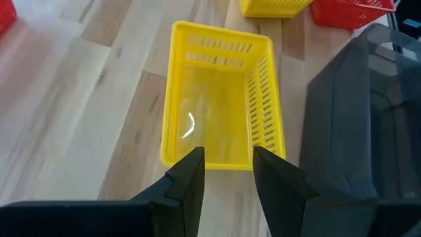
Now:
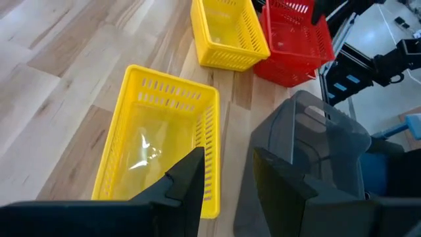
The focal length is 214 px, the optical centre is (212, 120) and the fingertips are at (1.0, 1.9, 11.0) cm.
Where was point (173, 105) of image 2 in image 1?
[222, 62]
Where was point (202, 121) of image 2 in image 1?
[255, 75]
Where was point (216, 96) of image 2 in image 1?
[269, 46]
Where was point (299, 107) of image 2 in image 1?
[370, 46]
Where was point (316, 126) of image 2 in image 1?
[387, 68]
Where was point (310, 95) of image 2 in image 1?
[385, 28]
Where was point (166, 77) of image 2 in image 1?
[214, 30]
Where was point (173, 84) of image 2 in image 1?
[221, 38]
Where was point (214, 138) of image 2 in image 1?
[271, 90]
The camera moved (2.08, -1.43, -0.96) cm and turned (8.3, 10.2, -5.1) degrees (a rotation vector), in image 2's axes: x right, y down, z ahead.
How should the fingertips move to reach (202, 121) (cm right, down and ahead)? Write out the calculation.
Same point in image 1: (255, 75)
Lens distortion: small
Without the rotation = (255, 75) rotated by (-8.3, -10.2, 5.1) degrees = (218, 109)
Parallax in x = 218 - 202 = 16 px
Pixels from centre = 218 - 212 = 6 px
Depth = (focal length * move right - pixels from centre * move ahead) / parallax = (214 * 2.08 - 6 * (-0.96)) / 16 = (445.12 - (-5.76)) / 16 = 450.88 / 16 = 28.2 cm
Right of the camera = (x - centre x) * depth / focal length = (202 - 212) * 28.2 / 214 = -1.3 cm
Down from the camera = (y - centre y) * depth / focal length = (121 - 120) * 28.2 / 214 = 0.1 cm
From the fingertips = (right, down, depth) - fingertips = (-1.3, 0.1, 28.2) - (1.0, 1.9, 11.0) = (-2.3, -1.8, 17.2) cm
Is that point where the fingertips would close? no
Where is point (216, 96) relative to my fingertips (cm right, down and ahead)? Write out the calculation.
Same point in image 1: (269, 46)
Lens distortion: small
Without the rotation = (269, 46) rotated by (-8.3, -10.2, 5.1) degrees = (233, 84)
Parallax in x = 233 - 216 = 17 px
Pixels from centre = 233 - 212 = 21 px
Depth = (focal length * move right - pixels from centre * move ahead) / parallax = (214 * 2.08 - 21 * (-0.96)) / 17 = (445.12 - (-20.16)) / 17 = 465.28 / 17 = 27.4 cm
Right of the camera = (x - centre x) * depth / focal length = (216 - 212) * 27.4 / 214 = 0.5 cm
Down from the camera = (y - centre y) * depth / focal length = (96 - 120) * 27.4 / 214 = -3.1 cm
From the fingertips = (right, down, depth) - fingertips = (0.5, -3.1, 27.4) - (1.0, 1.9, 11.0) = (-0.5, -5.0, 16.4) cm
Is that point where the fingertips would close? no
